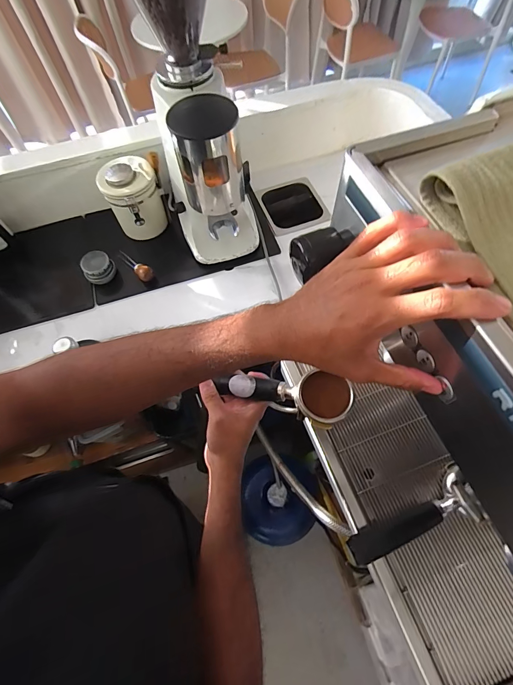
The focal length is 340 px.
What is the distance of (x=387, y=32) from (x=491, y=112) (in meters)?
2.400

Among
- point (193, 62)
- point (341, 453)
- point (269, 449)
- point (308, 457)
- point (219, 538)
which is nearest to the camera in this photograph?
point (219, 538)

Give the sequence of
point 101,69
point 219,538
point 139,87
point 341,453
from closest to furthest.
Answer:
1. point 219,538
2. point 341,453
3. point 101,69
4. point 139,87

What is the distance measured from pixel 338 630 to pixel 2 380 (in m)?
1.352

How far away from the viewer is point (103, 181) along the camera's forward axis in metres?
0.711

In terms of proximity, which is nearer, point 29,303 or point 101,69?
point 29,303

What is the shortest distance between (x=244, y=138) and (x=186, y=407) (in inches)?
29.23

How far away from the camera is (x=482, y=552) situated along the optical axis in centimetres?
46.2

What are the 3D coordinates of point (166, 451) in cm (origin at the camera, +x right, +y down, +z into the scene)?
(-33.8, 40.7, 127.7)

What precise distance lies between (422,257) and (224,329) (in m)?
0.160

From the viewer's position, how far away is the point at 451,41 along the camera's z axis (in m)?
2.021

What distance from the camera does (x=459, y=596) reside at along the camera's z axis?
44.8 centimetres

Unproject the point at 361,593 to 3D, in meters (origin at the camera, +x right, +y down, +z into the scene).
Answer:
(0.279, 0.666, 0.906)

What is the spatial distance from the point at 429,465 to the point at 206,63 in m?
0.738

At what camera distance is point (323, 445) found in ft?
1.818

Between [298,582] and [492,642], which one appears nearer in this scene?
[492,642]

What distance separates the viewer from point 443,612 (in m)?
0.443

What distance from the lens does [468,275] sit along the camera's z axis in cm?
22.4

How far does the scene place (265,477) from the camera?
3.275ft

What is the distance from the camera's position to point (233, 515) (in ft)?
1.319

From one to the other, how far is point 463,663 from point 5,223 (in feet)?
3.736

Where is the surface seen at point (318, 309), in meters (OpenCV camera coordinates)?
(0.049, -0.026, 0.269)

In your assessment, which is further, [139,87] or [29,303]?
[139,87]
